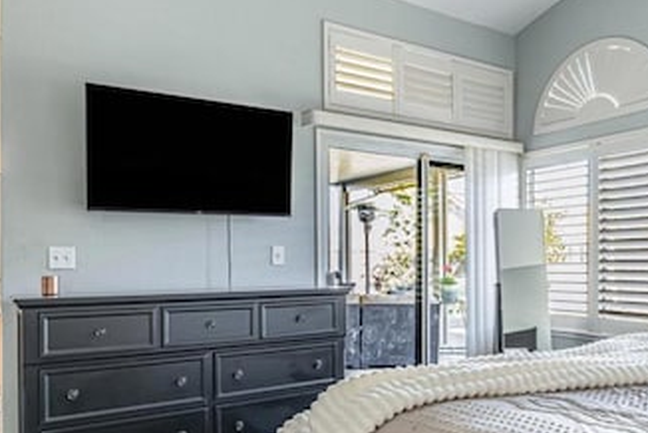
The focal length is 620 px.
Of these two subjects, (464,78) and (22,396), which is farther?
(464,78)

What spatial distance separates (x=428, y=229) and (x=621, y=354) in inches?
105

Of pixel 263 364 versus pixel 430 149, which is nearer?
pixel 263 364

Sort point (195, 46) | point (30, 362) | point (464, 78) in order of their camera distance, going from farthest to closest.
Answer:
point (464, 78)
point (195, 46)
point (30, 362)

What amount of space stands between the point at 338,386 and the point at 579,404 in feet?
1.98

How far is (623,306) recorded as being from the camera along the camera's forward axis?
13.2 ft

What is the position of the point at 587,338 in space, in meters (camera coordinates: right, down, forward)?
(1.90, 0.88, 4.23)

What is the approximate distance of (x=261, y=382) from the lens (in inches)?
137

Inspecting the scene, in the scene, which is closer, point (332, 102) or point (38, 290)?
point (38, 290)

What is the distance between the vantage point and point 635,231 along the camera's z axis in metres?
3.97

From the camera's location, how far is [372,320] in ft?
14.5

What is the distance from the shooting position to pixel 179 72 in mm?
3837

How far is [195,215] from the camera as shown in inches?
150

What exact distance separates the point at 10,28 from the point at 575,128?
141 inches

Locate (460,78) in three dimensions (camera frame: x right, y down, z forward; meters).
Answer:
(1.07, -1.06, 4.78)

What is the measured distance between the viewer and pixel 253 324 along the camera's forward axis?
3.46 m

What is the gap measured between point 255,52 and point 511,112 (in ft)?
7.16

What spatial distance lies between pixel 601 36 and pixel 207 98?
8.98 ft

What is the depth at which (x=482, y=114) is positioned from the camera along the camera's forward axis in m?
4.87

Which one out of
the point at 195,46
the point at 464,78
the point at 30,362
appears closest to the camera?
the point at 30,362

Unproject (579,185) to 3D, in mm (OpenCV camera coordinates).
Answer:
(1893, -230, 4416)

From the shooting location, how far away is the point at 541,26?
15.8ft

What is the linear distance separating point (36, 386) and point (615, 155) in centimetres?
372
